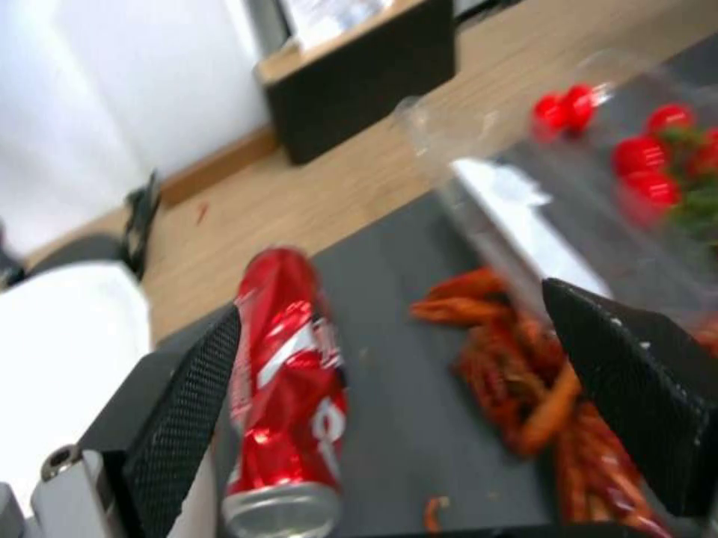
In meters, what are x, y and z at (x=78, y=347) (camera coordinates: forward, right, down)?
(0.229, -0.177, 0.035)

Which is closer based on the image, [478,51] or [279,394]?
[279,394]

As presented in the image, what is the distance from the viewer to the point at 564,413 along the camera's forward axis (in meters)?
0.170

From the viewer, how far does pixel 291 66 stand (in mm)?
385

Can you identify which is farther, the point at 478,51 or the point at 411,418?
the point at 478,51

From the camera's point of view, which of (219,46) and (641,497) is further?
(219,46)

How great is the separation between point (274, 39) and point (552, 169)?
318 millimetres

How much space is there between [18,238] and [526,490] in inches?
23.25

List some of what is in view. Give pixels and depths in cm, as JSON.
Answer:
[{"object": "red soda can", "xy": [288, 389], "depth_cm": 19.5}]

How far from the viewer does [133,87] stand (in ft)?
1.248

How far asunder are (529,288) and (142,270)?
1.272 ft

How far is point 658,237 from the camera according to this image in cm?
21.9

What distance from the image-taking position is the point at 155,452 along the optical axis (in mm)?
74

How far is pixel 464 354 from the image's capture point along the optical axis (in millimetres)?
218

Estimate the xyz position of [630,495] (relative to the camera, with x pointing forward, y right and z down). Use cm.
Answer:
(14.5, 11.1, 6.7)

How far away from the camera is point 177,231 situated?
42.8 centimetres

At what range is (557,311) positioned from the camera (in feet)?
0.365

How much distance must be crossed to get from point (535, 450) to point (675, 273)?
0.376 feet
